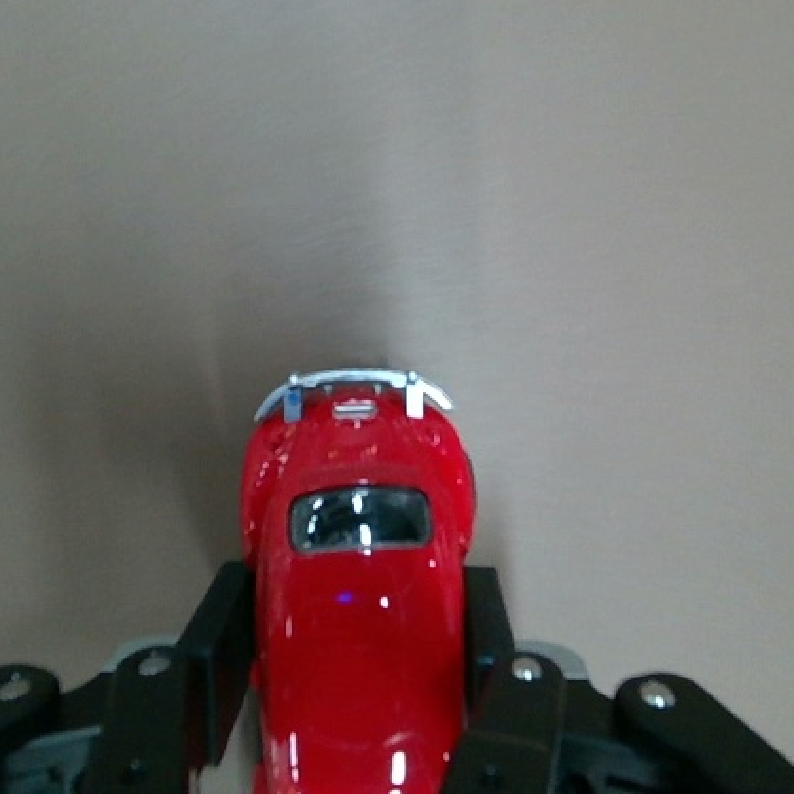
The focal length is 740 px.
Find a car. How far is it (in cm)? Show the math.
Location: (359, 480)
Edges: (256, 580), (463, 580)
Size in the image = 463 - 256 = 207 px
Actual size ~ 3.6 cm
Distance = focal length * actual size / size in the image = 740 * 3.6 / 207 = 12.9 cm
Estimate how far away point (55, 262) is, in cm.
15.4
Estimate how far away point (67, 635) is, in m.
0.156
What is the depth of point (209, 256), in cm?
16.0
